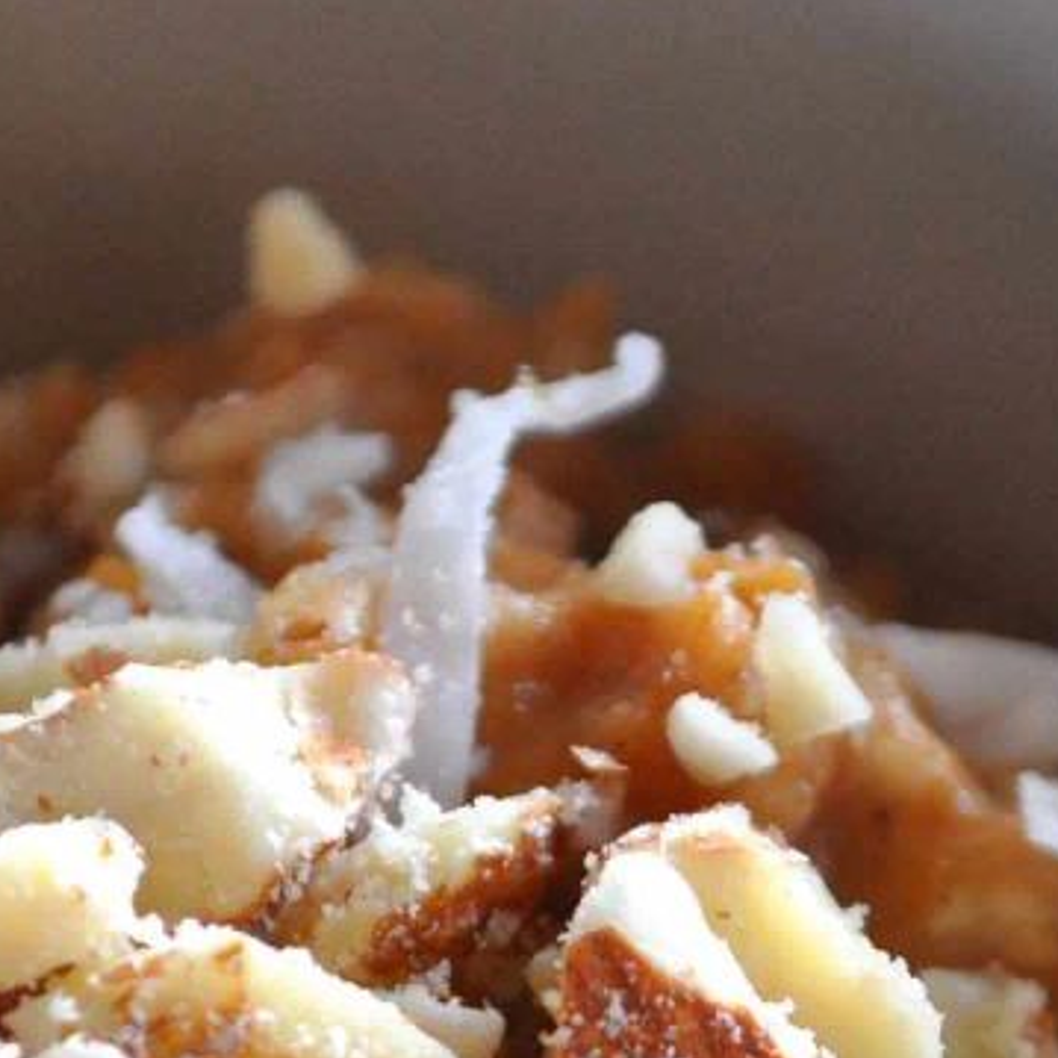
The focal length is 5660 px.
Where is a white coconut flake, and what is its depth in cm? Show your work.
Location: (464, 543)
Edges: (411, 773), (623, 337)
Span in pixels = √((623 − 411)² + (773 − 337)²) = 485 px
True span ≈ 1.5 cm
Depth = focal length × true span ÷ span in pixels = 5660 × 1.5 ÷ 485 = 17.5 cm
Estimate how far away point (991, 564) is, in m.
0.20
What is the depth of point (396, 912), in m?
0.16
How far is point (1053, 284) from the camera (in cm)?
19.5
